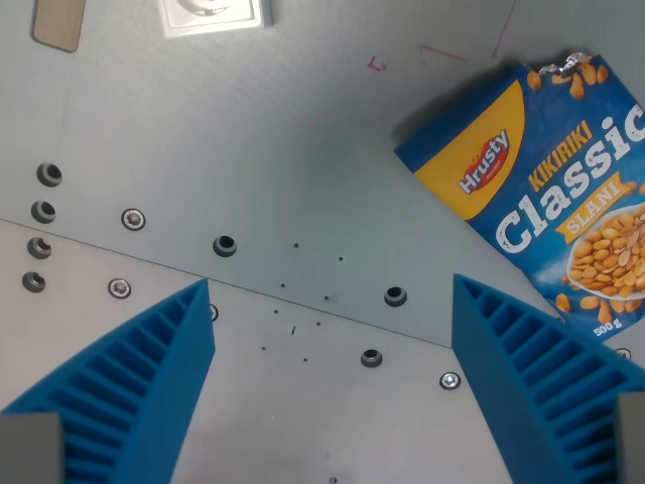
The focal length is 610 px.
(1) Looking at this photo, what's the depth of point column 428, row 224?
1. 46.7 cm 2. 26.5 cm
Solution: 1.
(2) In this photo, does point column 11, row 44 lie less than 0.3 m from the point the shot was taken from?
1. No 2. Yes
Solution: 1.
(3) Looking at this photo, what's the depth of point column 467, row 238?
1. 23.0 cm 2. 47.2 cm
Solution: 2.
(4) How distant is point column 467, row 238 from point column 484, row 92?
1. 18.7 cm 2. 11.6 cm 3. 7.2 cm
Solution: 2.
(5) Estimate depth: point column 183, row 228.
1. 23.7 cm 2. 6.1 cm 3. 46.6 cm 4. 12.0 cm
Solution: 3.
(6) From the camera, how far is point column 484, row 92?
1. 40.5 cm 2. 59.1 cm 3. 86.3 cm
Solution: 1.
